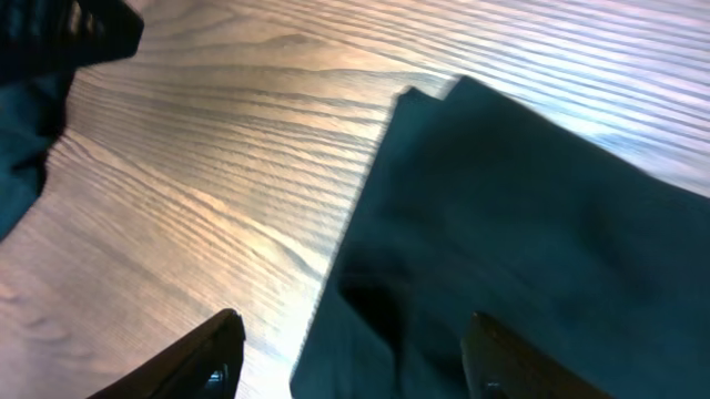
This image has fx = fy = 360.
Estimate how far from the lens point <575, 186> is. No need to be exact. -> 17 cm
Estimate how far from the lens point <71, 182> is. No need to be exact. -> 29 cm
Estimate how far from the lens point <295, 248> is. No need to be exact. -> 23 cm
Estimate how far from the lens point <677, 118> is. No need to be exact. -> 16 cm
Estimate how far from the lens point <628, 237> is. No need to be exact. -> 17 cm
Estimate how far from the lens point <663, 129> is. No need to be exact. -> 16 cm
